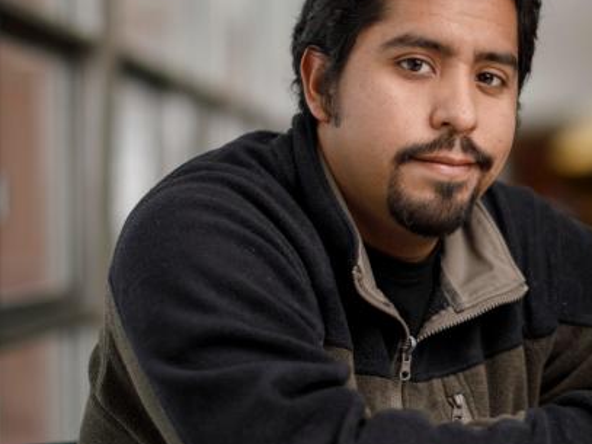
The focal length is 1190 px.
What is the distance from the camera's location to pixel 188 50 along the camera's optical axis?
18.4 ft

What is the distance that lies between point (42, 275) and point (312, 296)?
2864 millimetres

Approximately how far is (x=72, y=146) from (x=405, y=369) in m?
2.80

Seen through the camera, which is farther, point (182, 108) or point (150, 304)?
point (182, 108)

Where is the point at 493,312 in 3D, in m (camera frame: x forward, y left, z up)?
(1.72, -0.29, -0.13)

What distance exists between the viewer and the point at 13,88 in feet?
12.4

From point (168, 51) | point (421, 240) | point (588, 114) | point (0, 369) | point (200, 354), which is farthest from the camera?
point (588, 114)

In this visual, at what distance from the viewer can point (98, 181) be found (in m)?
4.20

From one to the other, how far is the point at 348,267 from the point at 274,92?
6495mm

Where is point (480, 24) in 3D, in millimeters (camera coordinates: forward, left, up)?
(1593, -250, 268)

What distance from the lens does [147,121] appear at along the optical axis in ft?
16.9

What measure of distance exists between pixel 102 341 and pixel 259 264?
227mm

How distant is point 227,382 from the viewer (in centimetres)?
124

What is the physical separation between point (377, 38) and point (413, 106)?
0.36ft

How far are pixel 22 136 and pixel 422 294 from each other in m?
2.48

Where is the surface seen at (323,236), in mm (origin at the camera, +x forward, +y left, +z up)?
(1579, -37, -19)

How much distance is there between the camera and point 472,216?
5.89 feet

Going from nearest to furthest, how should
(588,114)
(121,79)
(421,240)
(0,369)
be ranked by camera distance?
(421,240) → (0,369) → (121,79) → (588,114)

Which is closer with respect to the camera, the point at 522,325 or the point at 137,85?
the point at 522,325

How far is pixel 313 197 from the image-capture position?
1590 mm

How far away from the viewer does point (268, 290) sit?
135 cm

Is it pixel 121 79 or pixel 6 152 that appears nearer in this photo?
pixel 6 152

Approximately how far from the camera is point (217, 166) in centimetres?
153
